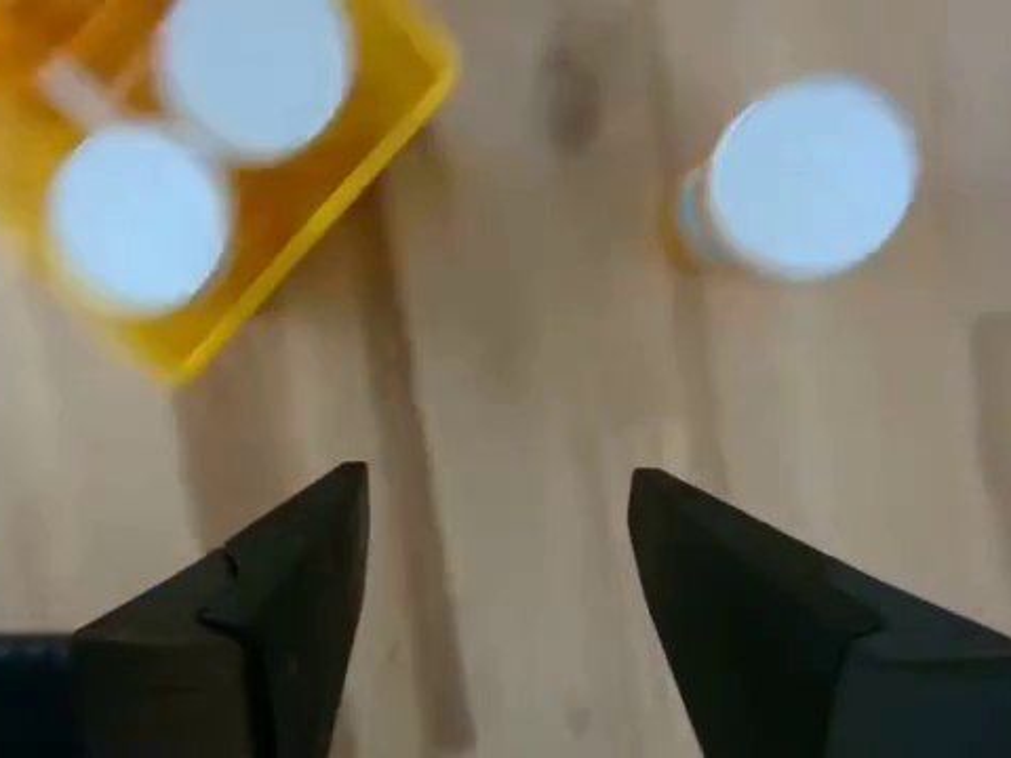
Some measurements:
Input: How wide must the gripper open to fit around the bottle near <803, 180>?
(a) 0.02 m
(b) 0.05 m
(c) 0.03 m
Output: b
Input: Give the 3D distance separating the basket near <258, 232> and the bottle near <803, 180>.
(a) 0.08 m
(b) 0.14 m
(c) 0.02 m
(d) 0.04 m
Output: b
